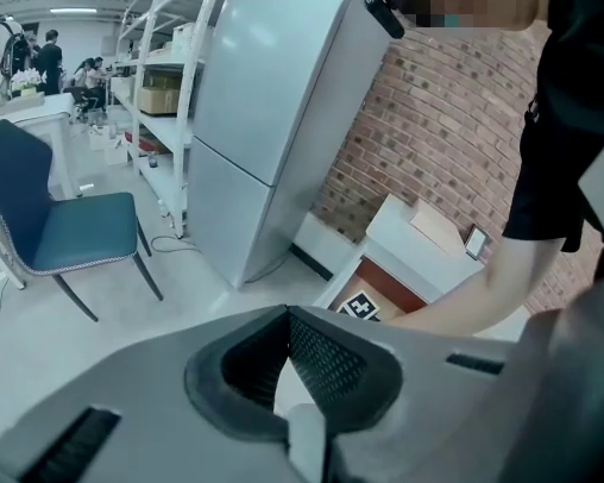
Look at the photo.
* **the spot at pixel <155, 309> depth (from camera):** 690 mm
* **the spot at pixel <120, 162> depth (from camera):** 1181 mm
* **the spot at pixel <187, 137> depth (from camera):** 712 mm
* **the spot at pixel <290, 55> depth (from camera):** 329 mm
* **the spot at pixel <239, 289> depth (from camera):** 985 mm
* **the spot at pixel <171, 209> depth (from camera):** 926 mm
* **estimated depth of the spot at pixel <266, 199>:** 583 mm
